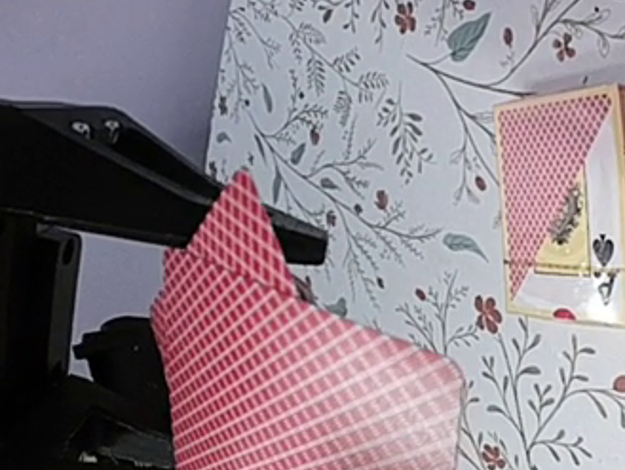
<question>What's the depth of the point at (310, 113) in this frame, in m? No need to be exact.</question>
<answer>Its depth is about 0.43 m.</answer>
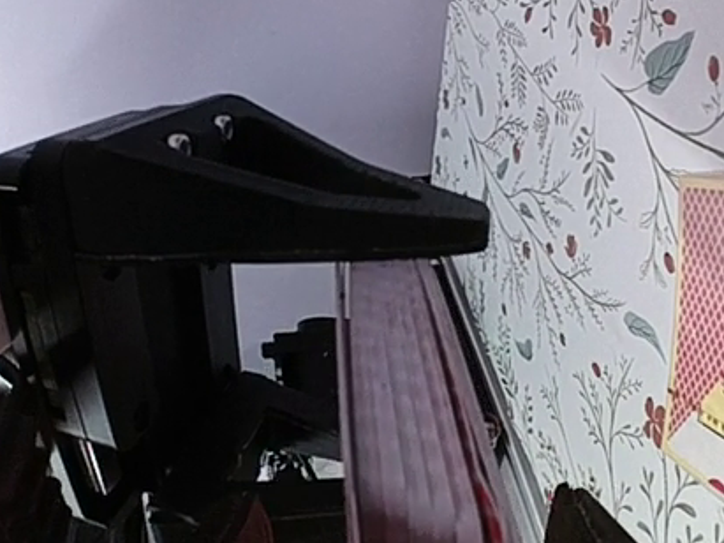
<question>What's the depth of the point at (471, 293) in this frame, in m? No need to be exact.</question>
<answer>Its depth is about 0.44 m.</answer>
